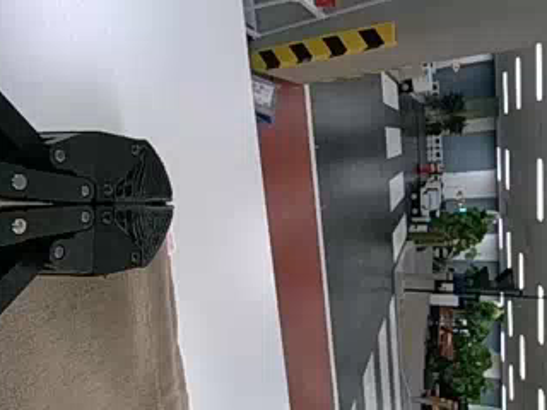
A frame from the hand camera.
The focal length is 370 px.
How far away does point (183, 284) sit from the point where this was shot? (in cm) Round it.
around 35 cm
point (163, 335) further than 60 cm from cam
no
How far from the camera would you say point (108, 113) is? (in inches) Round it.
around 11 in
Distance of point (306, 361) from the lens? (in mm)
around 2721 mm
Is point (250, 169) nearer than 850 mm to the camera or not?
yes
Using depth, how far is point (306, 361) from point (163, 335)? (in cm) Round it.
around 266 cm
